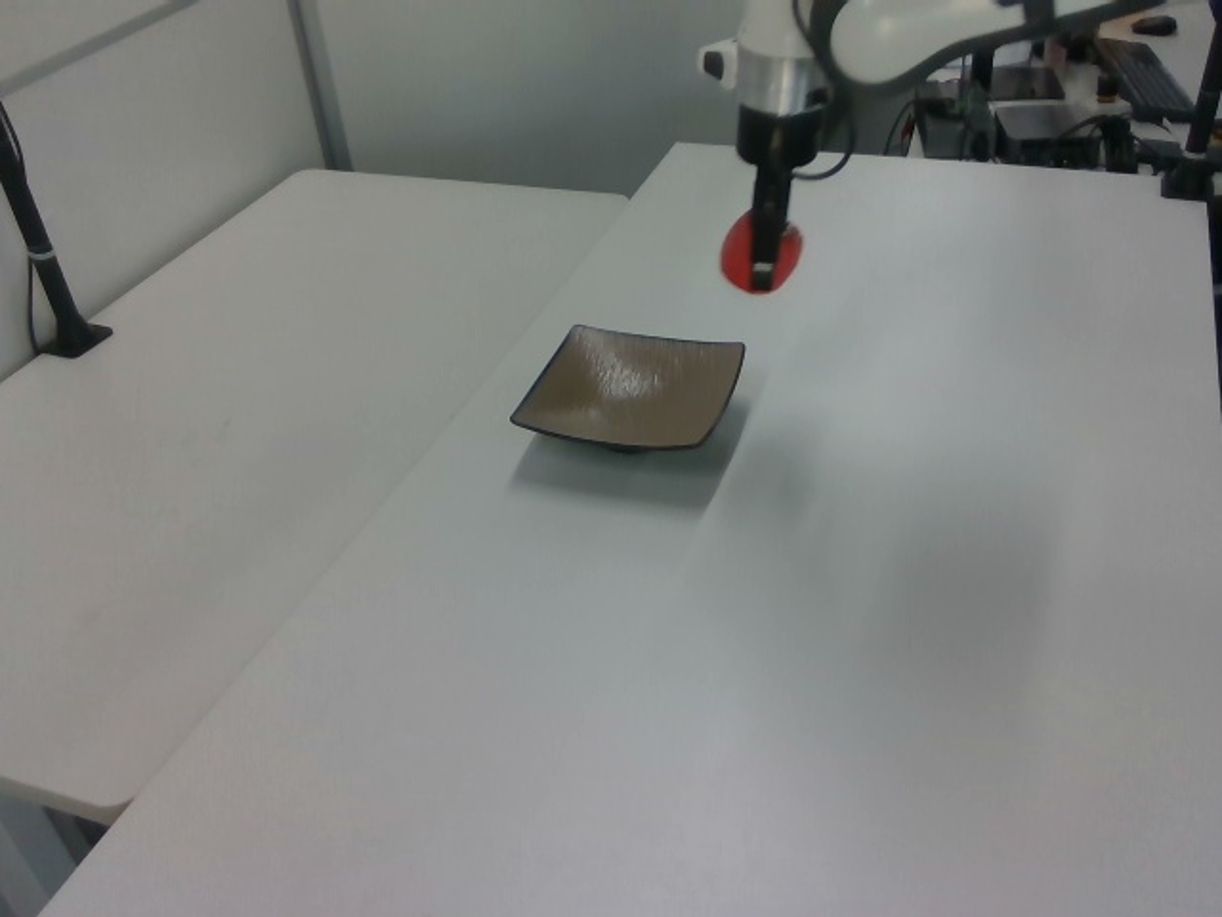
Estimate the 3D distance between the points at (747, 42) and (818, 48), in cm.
11.4
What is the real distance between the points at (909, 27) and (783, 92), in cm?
16.3
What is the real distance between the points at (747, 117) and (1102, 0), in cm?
31.1
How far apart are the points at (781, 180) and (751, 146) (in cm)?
4.2
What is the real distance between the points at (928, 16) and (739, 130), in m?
0.240
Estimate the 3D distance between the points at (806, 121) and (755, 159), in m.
0.056
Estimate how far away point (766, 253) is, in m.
1.069
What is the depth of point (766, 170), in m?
1.047
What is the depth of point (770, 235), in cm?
105.4
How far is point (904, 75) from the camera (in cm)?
86.9
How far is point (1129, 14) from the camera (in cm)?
81.8
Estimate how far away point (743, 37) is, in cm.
98.9
